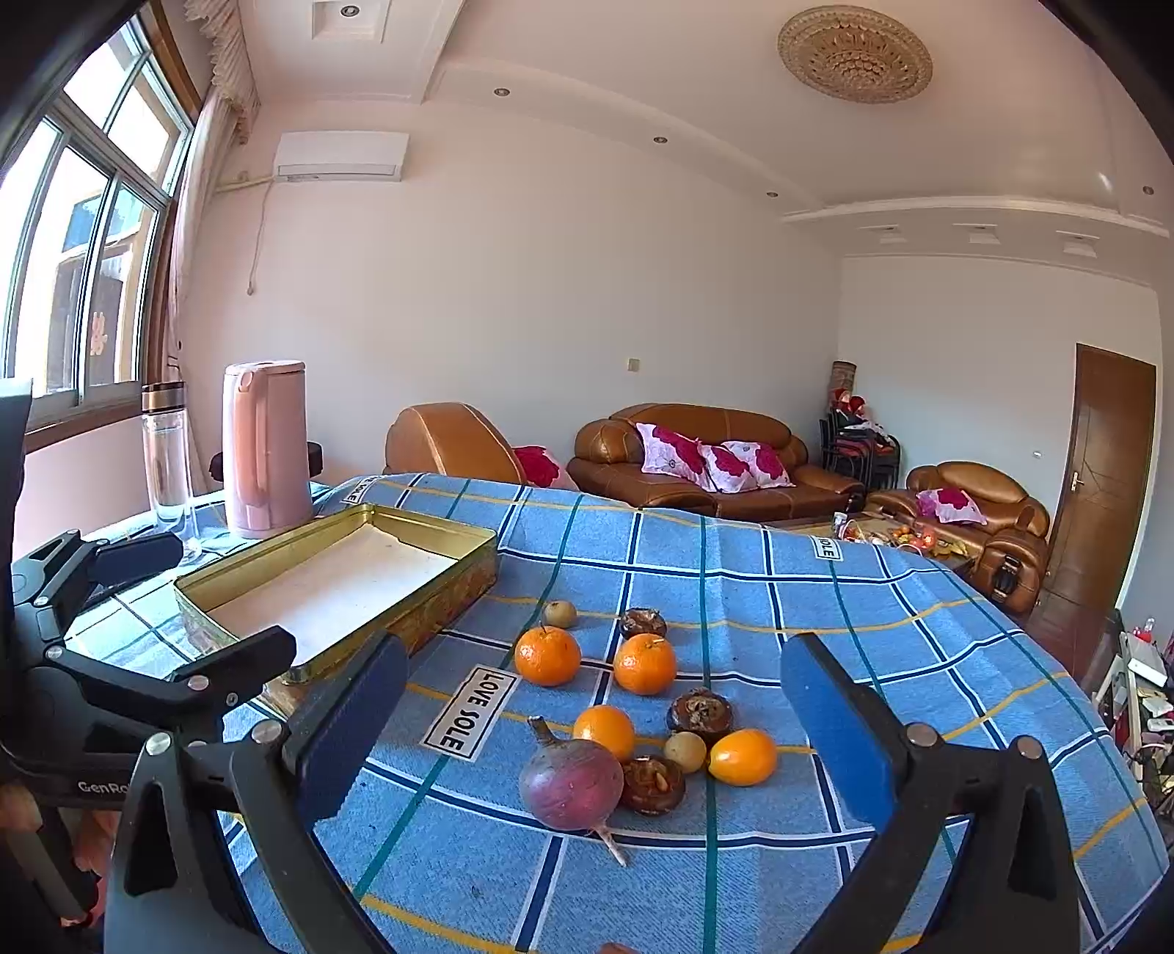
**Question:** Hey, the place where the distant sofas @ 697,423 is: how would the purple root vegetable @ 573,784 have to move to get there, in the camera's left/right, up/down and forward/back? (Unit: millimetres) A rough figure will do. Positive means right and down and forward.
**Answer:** +745, -699, +2892

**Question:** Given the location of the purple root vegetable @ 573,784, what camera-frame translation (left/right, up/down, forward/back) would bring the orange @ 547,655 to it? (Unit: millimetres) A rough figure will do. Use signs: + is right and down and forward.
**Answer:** +22, +23, -123

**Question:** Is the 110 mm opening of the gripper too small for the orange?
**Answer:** nope

